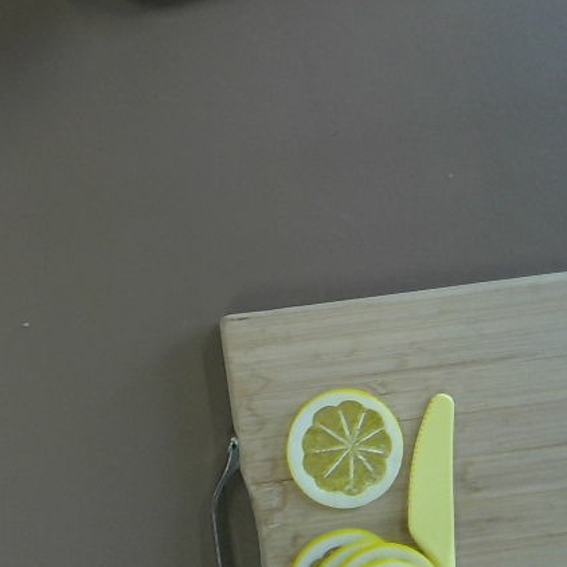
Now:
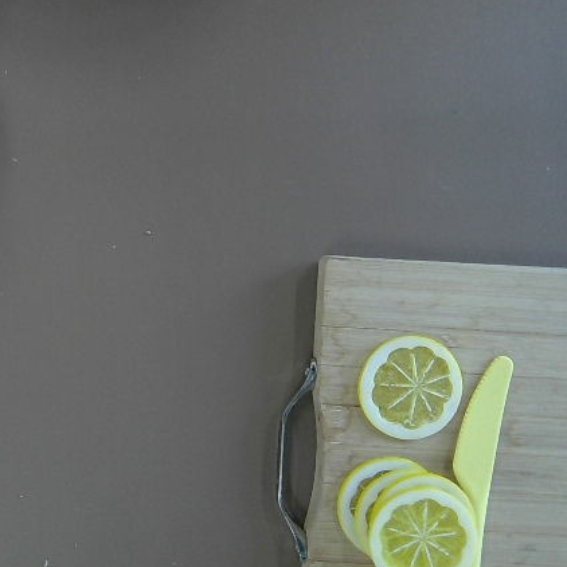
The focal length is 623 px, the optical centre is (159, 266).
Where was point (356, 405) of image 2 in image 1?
[289, 478]
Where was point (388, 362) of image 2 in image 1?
[315, 424]
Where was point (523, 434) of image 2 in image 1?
[480, 476]
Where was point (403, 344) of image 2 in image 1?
[327, 402]
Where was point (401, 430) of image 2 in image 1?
[343, 499]
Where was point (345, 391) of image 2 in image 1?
[274, 465]
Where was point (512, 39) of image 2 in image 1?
[385, 42]
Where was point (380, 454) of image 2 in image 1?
[326, 529]
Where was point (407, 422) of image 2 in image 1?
[349, 488]
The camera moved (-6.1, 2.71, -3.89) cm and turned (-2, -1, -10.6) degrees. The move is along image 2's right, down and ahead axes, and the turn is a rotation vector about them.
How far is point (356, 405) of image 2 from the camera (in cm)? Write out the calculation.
In image 1: (289, 478)
Lens distortion: small
Without the rotation = (289, 478) rotated by (2, 1, 10.6) degrees = (260, 476)
Parallax in x = 260 − 356 = -96 px
Pixels from centre = 260 − 159 = 101 px
Depth = (focal length × move right − pixels from centre × move ahead) ÷ parallax = (623 × (-6.1) − 101 × (-3.89)) ÷ (-96) = (-3800.3 − (-392.89)) ÷ (-96) = -3407.41 ÷ (-96) = 35.5 cm
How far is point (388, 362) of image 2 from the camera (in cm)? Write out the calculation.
In image 1: (315, 424)
Lens distortion: small
Without the rotation = (315, 424) rotated by (2, 1, 10.6) degrees = (295, 429)
Parallax in x = 295 − 388 = -93 px
Pixels from centre = 295 − 159 = 136 px
Depth = (focal length × move right − pixels from centre × move ahead) ÷ parallax = (623 × (-6.1) − 136 × (-3.89)) ÷ (-93) = (-3800.3 − (-529.04)) ÷ (-93) = -3271.26 ÷ (-93) = 35.2 cm
